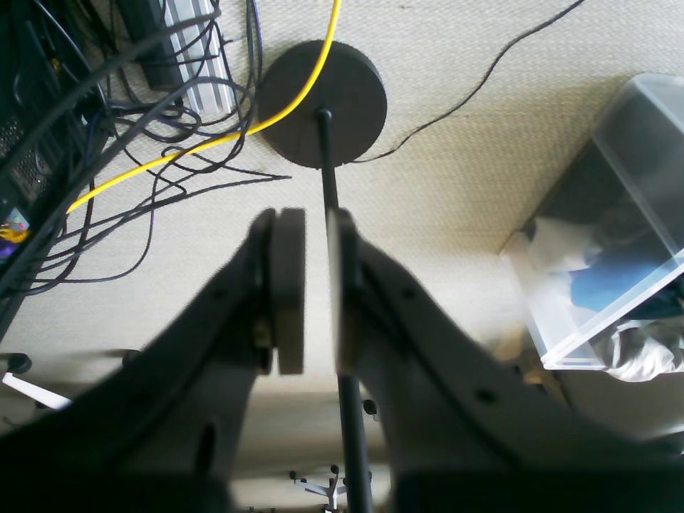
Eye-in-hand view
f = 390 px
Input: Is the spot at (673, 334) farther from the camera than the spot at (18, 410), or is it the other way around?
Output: spot at (18, 410)
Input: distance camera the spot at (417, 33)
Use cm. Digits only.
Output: 58.2
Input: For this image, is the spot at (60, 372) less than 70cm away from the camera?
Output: No
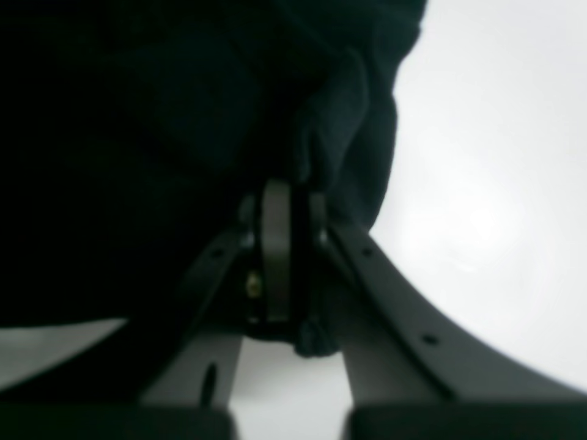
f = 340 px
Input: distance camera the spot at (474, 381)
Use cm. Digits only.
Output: 4.8
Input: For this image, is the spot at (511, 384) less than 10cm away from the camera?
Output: Yes
